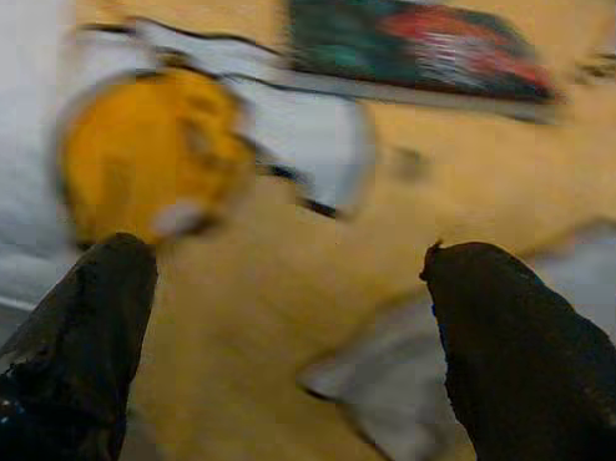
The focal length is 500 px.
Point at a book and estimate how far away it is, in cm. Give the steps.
Position in the image: (357, 44)
Edges: (288, 35), (542, 68)
Apparent size = √((542 - 288)² + (68 - 35)²) = 256 px
Actual size ≈ 19.2 cm
Depth = focal length · actual size / apparent size = 500 · 19.2 / 256 = 37.5 cm
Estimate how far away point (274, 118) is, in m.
0.313
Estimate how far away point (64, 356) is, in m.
0.064
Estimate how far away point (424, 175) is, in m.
0.301
